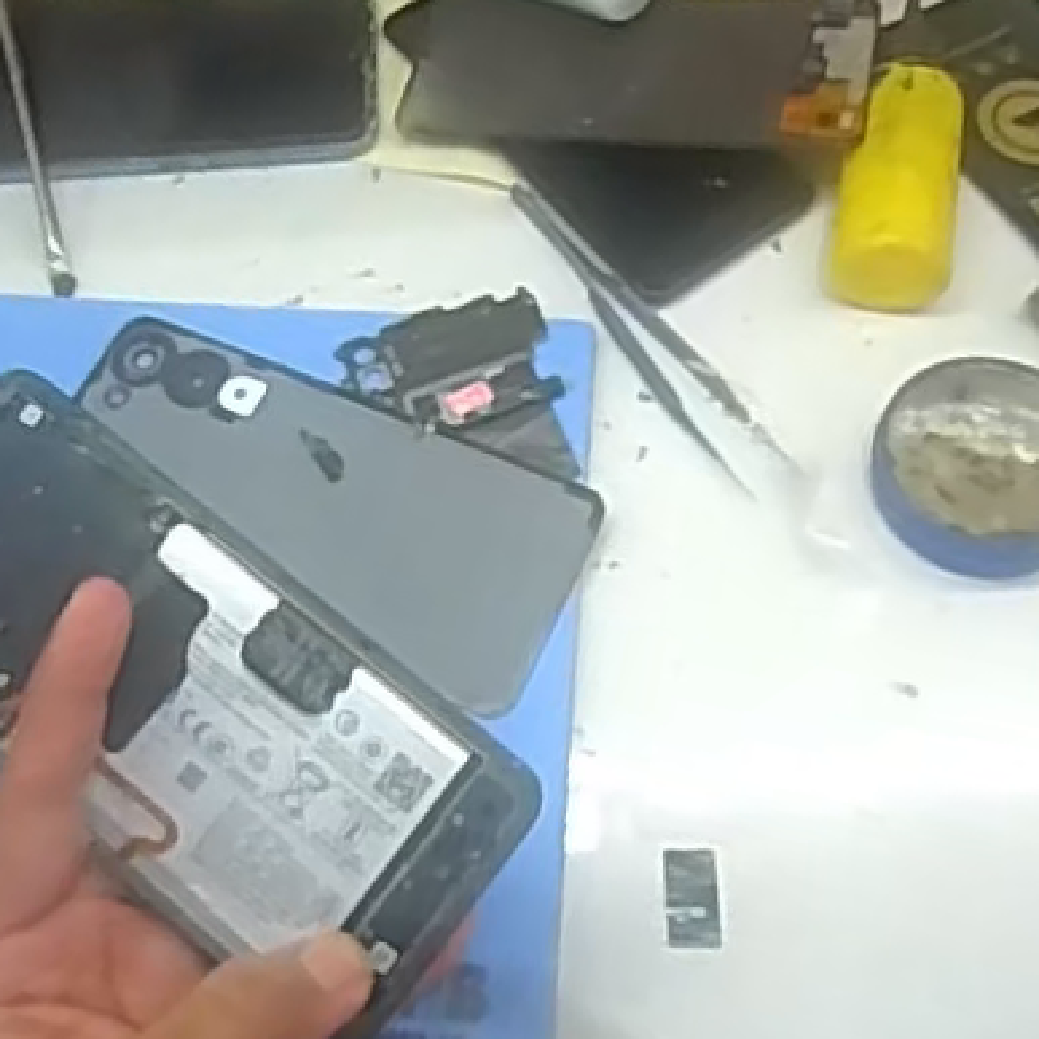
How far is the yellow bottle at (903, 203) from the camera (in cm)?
48.5
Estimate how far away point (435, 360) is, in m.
0.469
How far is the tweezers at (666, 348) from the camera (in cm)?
48.0
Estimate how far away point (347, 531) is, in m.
0.442
